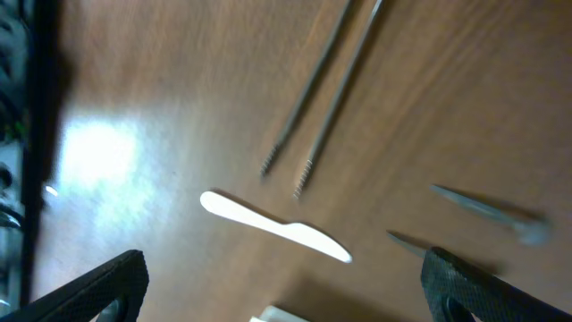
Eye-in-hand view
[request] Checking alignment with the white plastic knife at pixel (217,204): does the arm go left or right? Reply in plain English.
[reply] Relative to the gripper, the white plastic knife at pixel (217,204) is on the left.
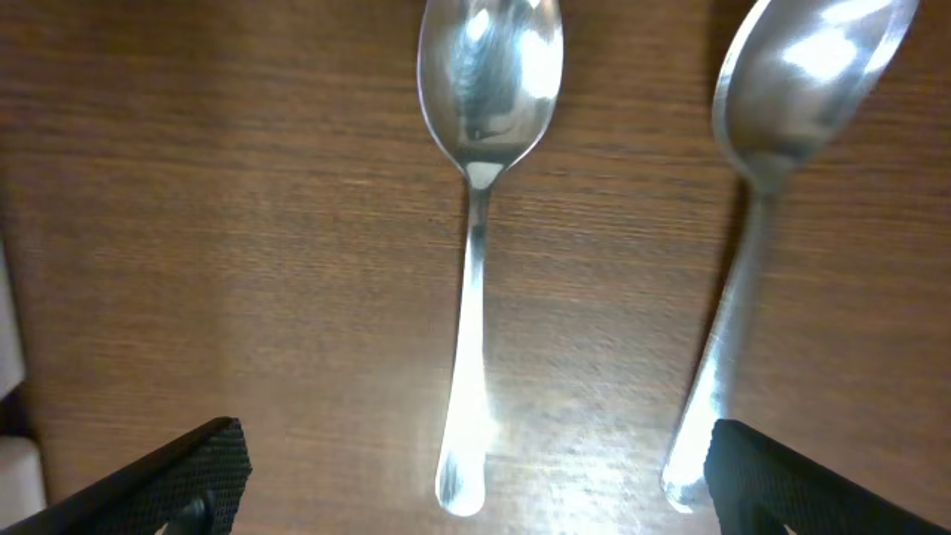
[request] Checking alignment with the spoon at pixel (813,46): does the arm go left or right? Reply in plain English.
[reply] Relative to the gripper, the spoon at pixel (813,46) is on the right.
